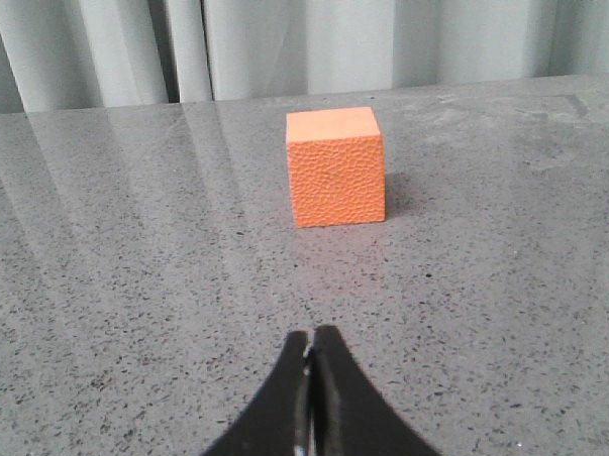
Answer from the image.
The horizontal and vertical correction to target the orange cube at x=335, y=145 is 11 millimetres to the right and 14 millimetres up.
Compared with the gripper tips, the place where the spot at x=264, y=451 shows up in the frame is lower.
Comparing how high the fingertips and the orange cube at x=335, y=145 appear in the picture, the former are lower.
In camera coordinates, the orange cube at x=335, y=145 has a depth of 298 millimetres.
